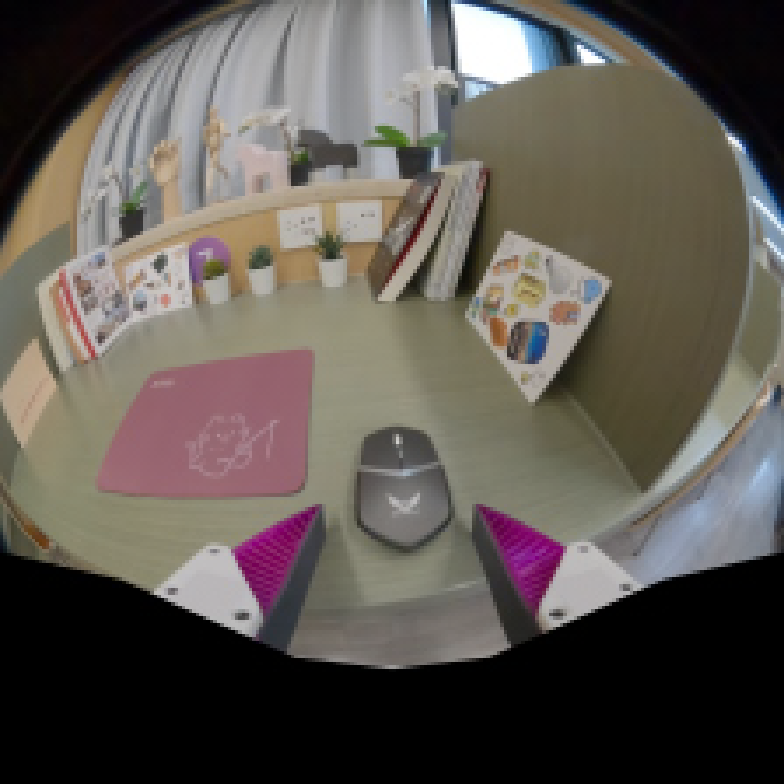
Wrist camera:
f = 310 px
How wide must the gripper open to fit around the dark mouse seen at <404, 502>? 5.8cm
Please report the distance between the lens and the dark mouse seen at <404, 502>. 18.3cm
